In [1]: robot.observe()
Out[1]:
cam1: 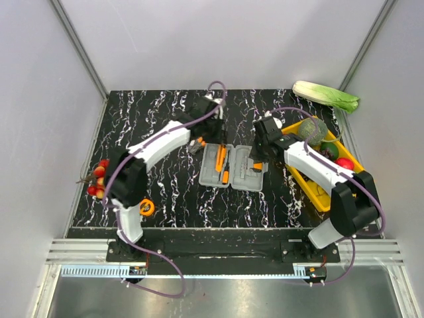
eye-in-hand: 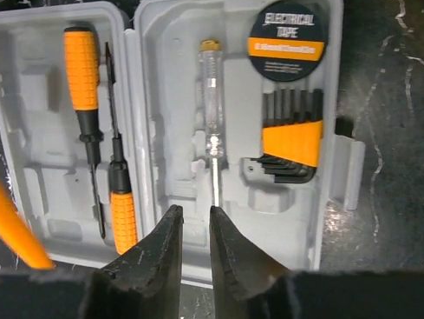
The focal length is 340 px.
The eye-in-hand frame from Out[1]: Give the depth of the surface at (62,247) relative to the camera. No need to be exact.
295 millimetres

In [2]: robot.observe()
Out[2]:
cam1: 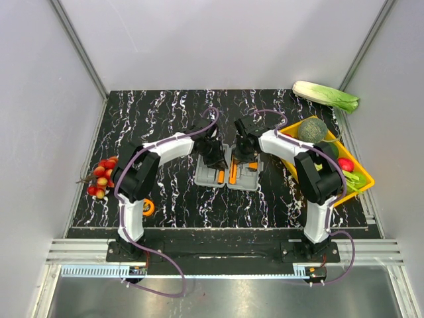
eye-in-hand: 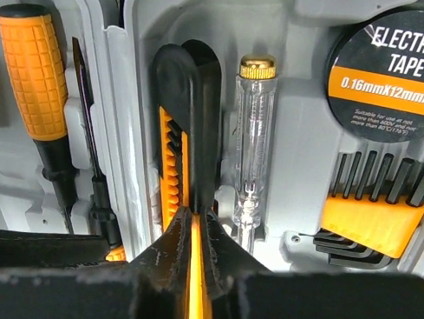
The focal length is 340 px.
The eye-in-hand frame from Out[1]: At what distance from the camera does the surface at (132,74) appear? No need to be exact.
226 millimetres

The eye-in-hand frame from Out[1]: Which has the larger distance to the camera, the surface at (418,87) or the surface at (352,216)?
the surface at (352,216)

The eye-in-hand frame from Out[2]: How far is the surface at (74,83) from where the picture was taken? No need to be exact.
146 millimetres

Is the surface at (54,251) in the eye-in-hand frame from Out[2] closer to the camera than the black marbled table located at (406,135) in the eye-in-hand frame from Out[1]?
yep

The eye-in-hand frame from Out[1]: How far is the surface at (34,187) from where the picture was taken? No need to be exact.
284 millimetres

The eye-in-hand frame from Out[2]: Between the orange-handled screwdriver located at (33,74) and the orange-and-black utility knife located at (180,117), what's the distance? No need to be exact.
66 millimetres

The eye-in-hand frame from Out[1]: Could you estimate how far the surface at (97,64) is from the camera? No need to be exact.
240 millimetres

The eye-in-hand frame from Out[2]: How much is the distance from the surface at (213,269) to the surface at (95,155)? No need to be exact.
98 millimetres

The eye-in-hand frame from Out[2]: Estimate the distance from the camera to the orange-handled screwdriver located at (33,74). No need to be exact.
138 millimetres

